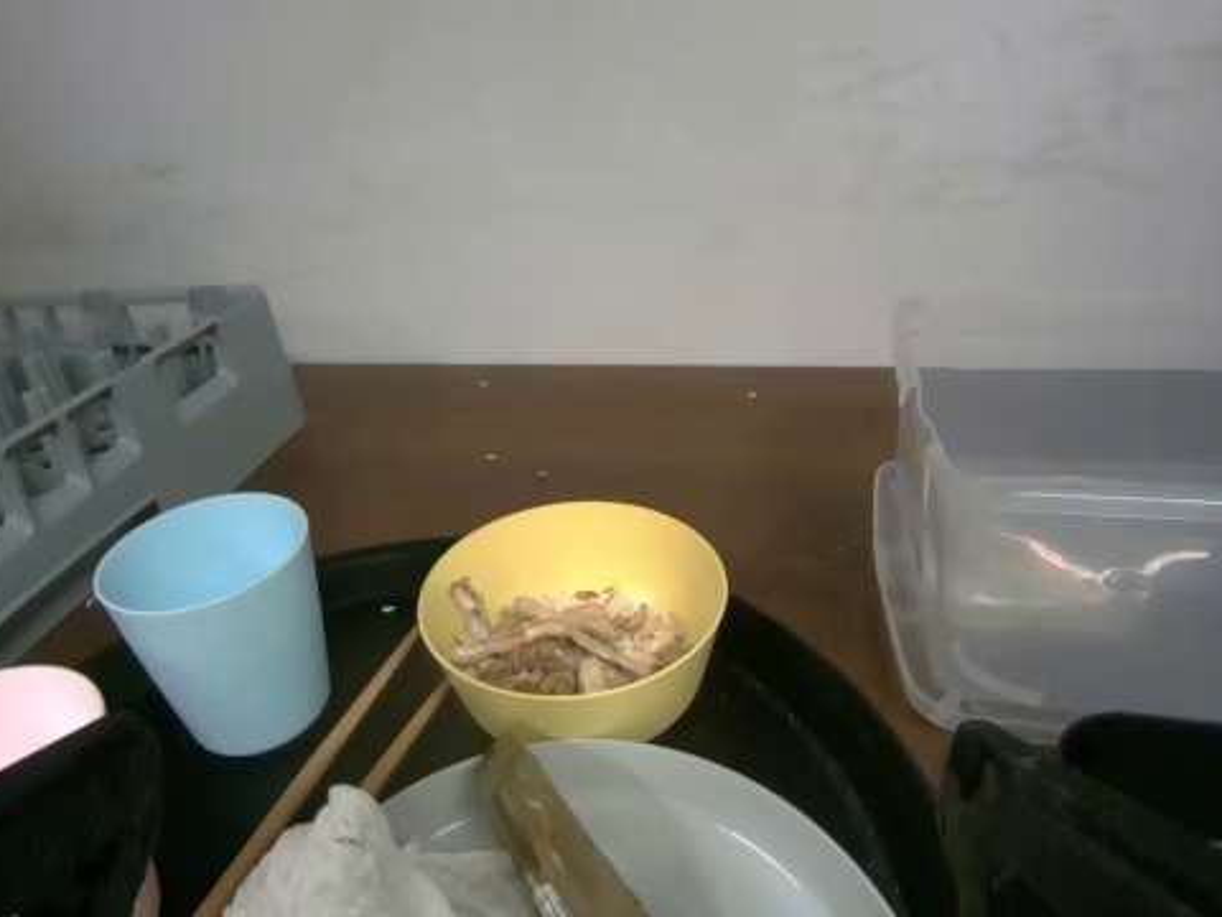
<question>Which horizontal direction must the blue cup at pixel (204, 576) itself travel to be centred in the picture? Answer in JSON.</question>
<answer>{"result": "right"}</answer>
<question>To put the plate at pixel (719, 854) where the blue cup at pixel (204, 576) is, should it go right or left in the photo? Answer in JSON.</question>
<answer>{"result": "left"}</answer>
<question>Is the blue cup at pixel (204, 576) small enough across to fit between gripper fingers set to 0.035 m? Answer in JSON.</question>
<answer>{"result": false}</answer>
